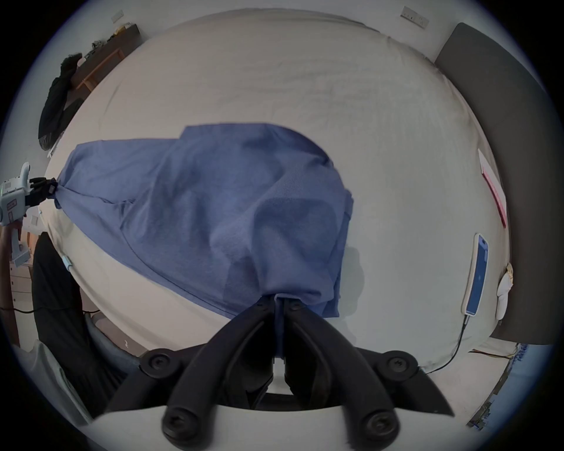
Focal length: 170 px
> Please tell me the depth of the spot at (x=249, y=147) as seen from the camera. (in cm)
Somewhere near 17.1 centimeters.
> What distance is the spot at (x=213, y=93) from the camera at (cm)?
Estimated at 19.5 centimeters.
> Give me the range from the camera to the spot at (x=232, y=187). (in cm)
Close to 16.4 centimeters.
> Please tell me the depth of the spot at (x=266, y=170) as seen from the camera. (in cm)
About 16.5 centimeters.
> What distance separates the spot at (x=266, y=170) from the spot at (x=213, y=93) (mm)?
Close to 181 millimeters.
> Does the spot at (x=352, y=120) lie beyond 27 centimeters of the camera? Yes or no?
no
